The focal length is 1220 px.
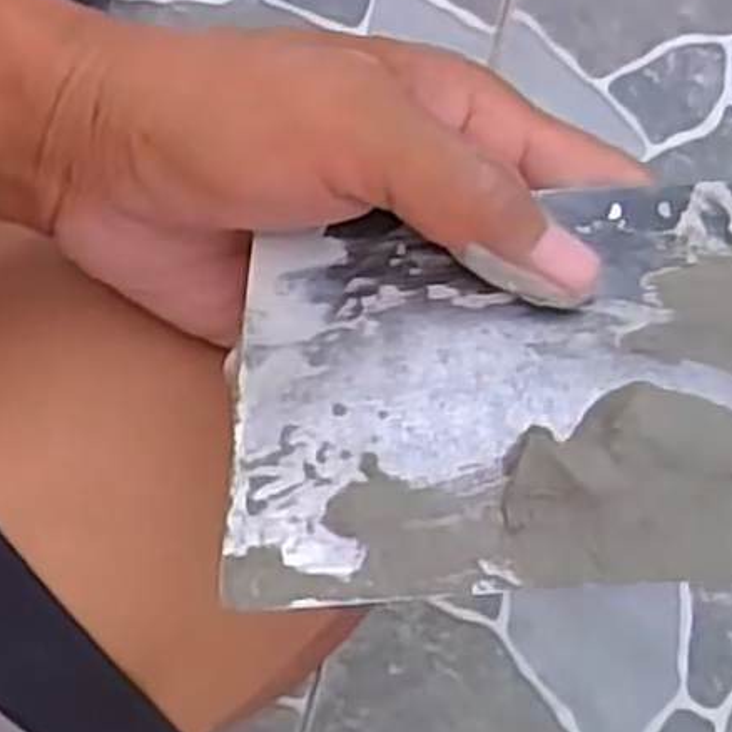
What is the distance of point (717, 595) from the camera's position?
554 millimetres

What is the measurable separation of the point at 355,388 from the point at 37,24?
0.10m

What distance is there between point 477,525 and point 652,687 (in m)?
0.35

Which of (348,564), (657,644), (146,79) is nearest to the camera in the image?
(348,564)

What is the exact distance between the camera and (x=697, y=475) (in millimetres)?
233

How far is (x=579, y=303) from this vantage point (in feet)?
0.84

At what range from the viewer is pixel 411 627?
559 millimetres

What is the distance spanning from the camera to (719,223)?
0.890 ft

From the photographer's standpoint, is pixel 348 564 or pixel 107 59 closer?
pixel 348 564

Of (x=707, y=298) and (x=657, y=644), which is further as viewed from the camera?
(x=657, y=644)

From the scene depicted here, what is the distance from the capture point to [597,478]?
23.1cm

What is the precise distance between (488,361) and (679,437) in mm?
42

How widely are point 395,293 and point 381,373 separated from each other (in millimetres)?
20

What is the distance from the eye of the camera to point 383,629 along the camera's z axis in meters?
0.56

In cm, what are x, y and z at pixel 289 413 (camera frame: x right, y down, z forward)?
(-1.5, 1.0, 24.2)

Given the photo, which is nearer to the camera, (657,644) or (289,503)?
(289,503)

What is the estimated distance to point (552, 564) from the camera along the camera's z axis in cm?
23.0

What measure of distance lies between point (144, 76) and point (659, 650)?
39.7 cm

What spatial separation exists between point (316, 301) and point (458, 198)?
0.04 metres

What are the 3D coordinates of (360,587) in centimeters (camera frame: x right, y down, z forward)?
(-0.1, 4.1, 22.5)

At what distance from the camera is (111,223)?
10.70 inches

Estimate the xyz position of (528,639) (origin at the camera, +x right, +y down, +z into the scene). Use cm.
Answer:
(7.5, 12.6, 55.3)

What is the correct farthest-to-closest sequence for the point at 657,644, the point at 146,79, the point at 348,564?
the point at 657,644
the point at 146,79
the point at 348,564
